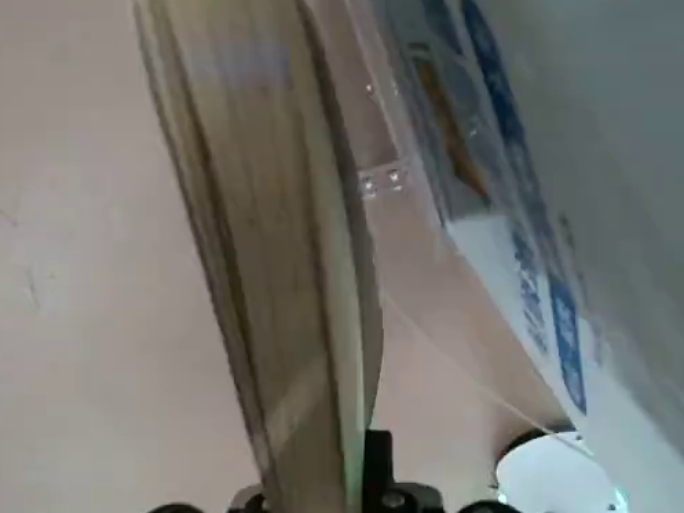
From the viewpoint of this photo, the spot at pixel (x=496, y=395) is 55.7 cm away.
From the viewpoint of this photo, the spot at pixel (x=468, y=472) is 65.6 cm away.
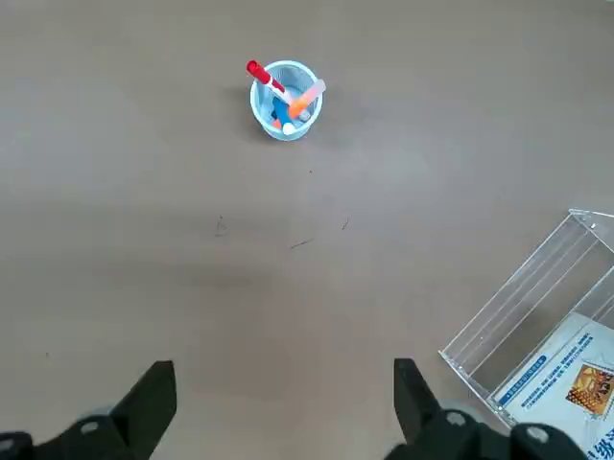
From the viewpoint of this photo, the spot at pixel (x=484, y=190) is 58.3 cm away.
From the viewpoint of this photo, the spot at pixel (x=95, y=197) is 57.2 cm away.
